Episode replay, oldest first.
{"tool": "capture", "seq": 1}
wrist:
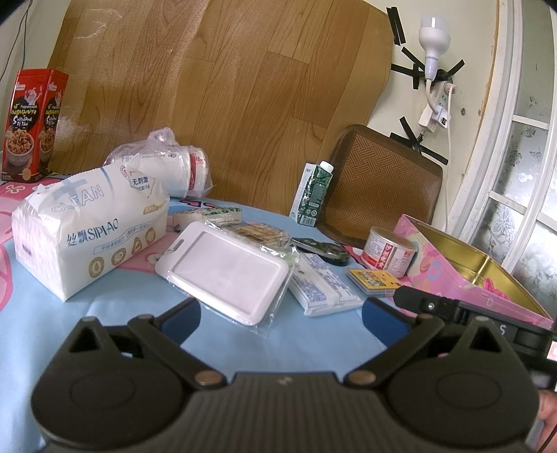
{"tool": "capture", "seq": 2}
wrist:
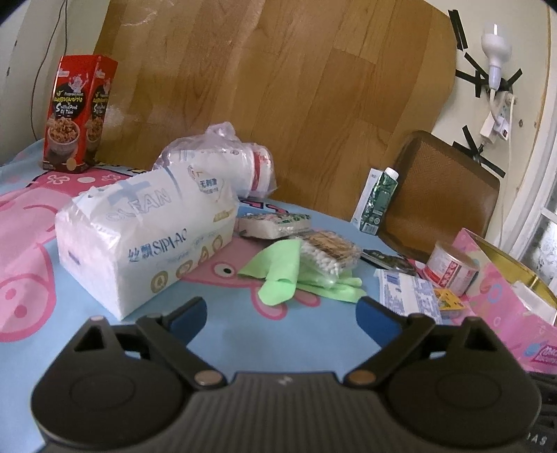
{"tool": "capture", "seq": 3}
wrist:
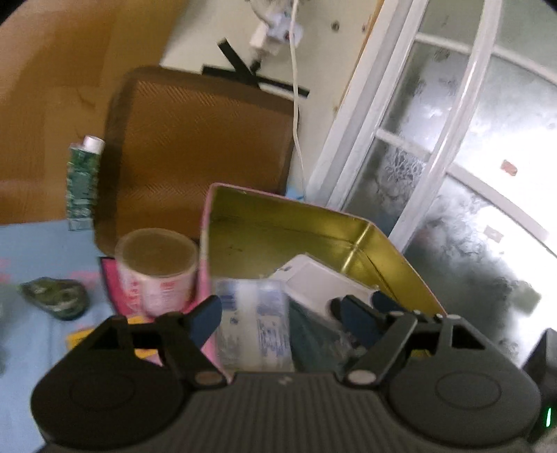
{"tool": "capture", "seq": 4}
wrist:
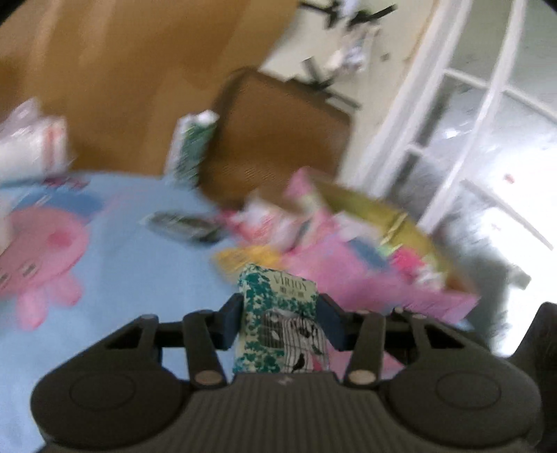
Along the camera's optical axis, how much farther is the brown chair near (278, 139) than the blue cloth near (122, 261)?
~29.4 cm.
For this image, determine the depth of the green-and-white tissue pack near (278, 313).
~13.6 cm.
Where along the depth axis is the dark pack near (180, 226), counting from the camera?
~27.8 cm.
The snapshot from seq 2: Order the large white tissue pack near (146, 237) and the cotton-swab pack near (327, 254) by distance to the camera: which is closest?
The large white tissue pack.
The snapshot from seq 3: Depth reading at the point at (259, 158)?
~46.3 cm.
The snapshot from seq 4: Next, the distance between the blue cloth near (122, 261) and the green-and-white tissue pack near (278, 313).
~16.4 cm.
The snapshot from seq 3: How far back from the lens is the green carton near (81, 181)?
~26.1 cm.
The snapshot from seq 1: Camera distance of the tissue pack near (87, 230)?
~13.9 cm.
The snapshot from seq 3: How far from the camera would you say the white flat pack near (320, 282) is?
~27.1 cm.
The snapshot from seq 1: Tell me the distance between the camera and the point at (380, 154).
~53.2 cm.
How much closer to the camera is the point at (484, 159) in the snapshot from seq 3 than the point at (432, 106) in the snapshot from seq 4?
23.6 cm.
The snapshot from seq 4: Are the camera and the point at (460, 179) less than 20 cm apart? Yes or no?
No.
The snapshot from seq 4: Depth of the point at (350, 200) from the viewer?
~53.1 cm.
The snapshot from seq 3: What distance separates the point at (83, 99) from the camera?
~24.4 cm.
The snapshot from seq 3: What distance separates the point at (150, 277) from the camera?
~20.2 cm.
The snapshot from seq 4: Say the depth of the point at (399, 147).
~65.0 cm.
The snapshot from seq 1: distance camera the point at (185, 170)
~36.5 cm.
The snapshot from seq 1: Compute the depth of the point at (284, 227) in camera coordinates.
~43.3 cm.
